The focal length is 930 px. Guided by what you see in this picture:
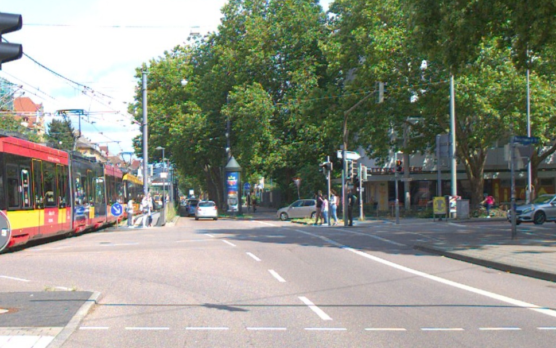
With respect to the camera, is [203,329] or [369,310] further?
[369,310]

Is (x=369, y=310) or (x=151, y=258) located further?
(x=151, y=258)

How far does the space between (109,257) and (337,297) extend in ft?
36.0

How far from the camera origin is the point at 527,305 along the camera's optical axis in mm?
13410

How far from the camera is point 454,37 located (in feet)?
117

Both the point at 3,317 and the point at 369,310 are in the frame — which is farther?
the point at 369,310

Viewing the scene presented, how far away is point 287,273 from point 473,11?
17.9 meters

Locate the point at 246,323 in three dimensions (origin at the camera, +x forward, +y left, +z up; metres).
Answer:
(11.09, 0.38, -1.70)

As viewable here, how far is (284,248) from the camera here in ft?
91.7

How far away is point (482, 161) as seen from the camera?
7012 centimetres

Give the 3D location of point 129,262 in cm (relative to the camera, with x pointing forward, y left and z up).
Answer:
(2231, 362, -204)

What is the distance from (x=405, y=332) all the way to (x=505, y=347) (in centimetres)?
136

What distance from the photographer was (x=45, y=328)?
1032 cm

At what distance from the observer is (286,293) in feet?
48.8

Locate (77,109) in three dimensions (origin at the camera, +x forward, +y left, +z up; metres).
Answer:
(44.17, 9.68, 2.97)

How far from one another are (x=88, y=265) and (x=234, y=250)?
677 centimetres

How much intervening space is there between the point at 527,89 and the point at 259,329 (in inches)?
1965

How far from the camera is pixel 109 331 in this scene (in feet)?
33.8

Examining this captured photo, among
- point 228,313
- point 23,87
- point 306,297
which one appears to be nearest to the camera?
point 228,313

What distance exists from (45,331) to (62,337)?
15.9 inches

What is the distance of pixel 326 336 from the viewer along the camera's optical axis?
33.1ft

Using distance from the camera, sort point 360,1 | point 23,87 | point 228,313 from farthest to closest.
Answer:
point 360,1
point 23,87
point 228,313

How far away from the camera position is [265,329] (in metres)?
10.6
